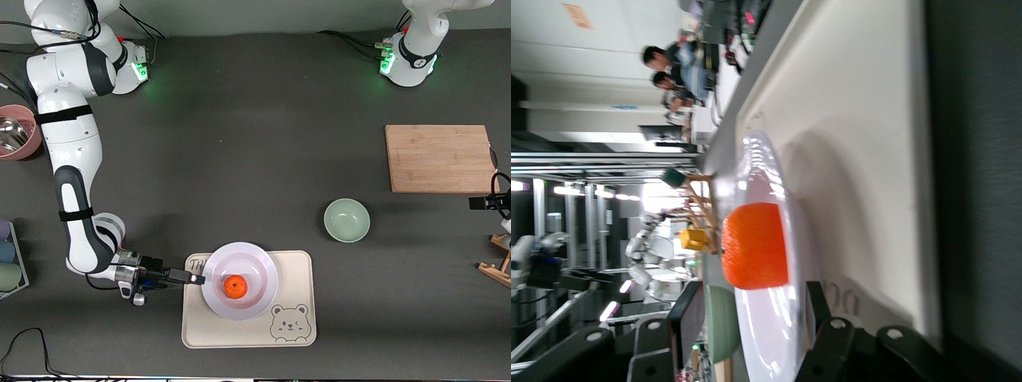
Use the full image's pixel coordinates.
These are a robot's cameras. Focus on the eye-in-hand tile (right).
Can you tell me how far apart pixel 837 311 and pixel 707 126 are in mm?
999

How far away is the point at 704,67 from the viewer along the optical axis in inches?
35.74

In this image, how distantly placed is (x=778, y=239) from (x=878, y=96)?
11.4cm

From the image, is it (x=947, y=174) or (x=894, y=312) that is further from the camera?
(x=894, y=312)

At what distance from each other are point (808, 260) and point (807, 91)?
0.12 metres

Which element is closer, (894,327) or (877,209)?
(894,327)

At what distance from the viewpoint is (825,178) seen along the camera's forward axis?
0.20 m

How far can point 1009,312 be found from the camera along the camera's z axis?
0.282 ft

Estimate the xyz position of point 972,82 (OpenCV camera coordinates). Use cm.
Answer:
(6.3, -3.4, 9.5)

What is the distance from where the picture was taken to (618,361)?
10.5 centimetres

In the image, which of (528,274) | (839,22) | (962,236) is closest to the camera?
(962,236)

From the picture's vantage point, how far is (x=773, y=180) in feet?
0.63

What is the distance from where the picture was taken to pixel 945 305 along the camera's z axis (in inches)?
4.22

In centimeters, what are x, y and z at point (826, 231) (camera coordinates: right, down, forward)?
(3.6, 2.5, 19.4)

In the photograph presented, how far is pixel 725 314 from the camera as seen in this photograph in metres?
0.51

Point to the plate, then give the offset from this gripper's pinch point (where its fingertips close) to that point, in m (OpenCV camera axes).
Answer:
(794, 231), offset (0.025, -0.039, 0.002)

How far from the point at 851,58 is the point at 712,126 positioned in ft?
3.12

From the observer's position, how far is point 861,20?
0.15 metres
